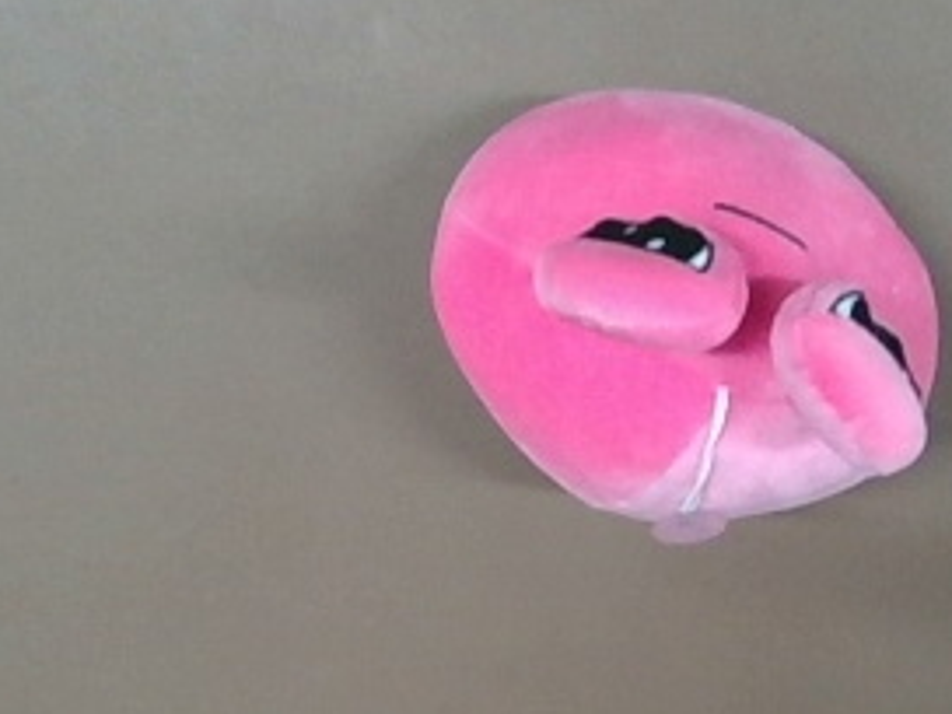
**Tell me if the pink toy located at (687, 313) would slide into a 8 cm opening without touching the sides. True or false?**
false

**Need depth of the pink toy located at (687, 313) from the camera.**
37.9 cm

